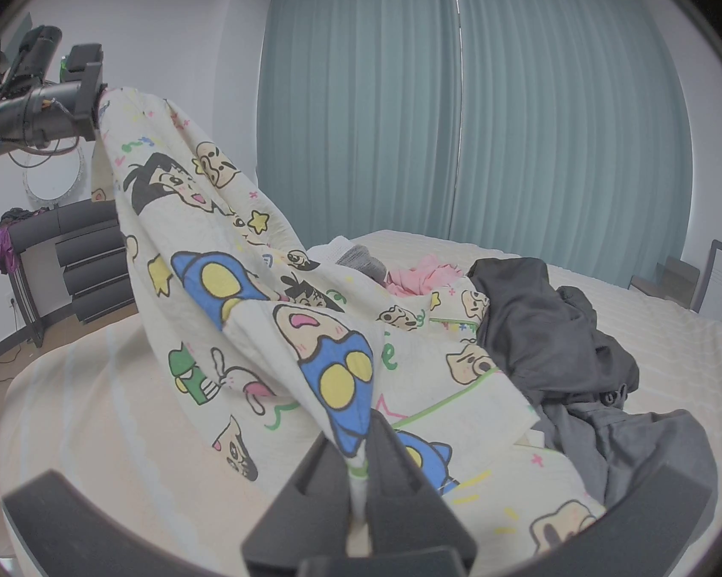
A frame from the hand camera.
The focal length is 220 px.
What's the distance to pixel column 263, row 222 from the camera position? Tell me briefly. The camera is 0.19m from pixel column 263, row 222.
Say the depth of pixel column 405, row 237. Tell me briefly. Pixel column 405, row 237 sits about 1.04m away.
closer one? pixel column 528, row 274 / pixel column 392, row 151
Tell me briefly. Pixel column 528, row 274 is nearer the lens.
